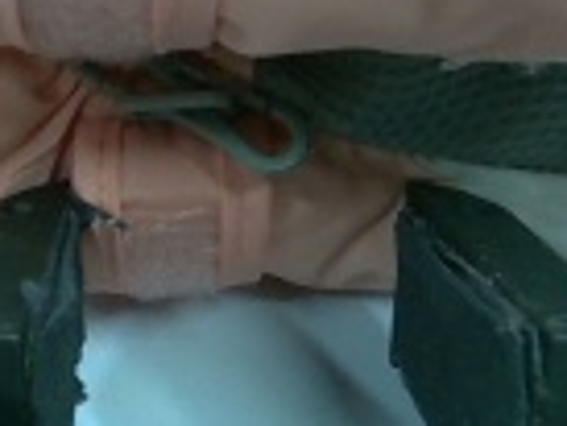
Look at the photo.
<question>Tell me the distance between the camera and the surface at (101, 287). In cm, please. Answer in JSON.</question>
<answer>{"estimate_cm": 12}</answer>
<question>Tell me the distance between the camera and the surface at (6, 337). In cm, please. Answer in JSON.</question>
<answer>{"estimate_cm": 7}</answer>
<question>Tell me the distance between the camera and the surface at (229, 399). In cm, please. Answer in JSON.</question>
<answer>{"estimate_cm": 12}</answer>
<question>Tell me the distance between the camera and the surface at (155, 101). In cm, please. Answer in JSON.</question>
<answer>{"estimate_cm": 10}</answer>
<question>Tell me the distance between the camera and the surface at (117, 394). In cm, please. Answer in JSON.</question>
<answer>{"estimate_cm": 12}</answer>
